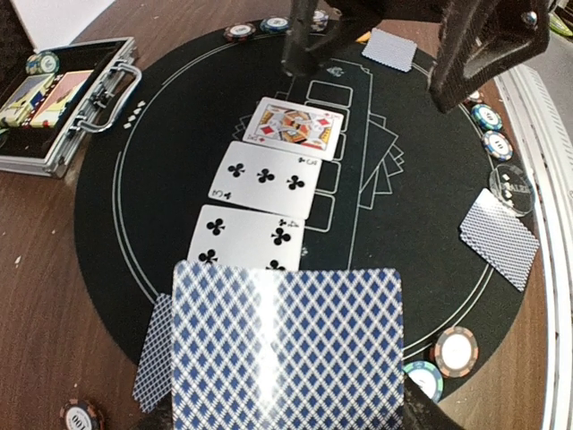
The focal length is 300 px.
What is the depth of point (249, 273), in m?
0.07
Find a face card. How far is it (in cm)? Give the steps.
Pixel: (299, 129)
Endpoints: (252, 118), (337, 138)
Size in pixels = √((337 − 252)² + (138 − 118)²) = 87 px
Physical size ≈ 8.5 cm
Distance from the camera = focal length × physical size / size in pixels = 300 × 8.5 / 87 = 29.3 cm
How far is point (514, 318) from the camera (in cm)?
20.9
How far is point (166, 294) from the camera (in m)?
0.21
